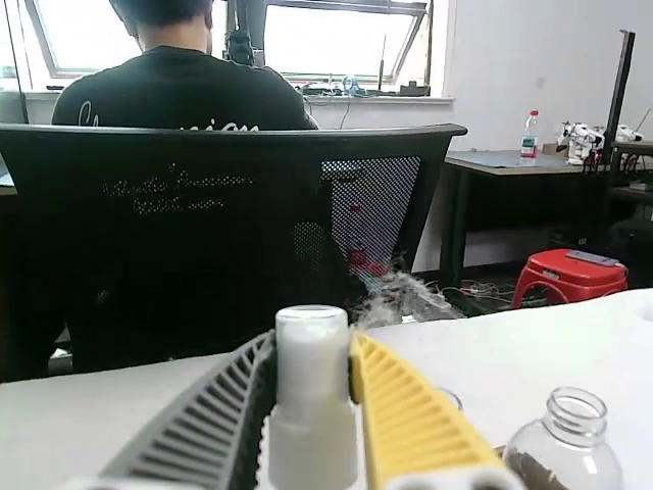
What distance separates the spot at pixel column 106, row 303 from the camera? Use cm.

around 55.3 cm

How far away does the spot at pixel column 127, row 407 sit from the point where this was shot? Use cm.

around 34.0 cm

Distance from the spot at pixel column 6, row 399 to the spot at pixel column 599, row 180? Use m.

around 2.123 m

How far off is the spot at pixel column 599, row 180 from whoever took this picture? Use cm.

around 191.8 cm

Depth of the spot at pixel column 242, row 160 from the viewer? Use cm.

around 46.4 cm

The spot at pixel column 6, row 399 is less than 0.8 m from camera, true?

yep

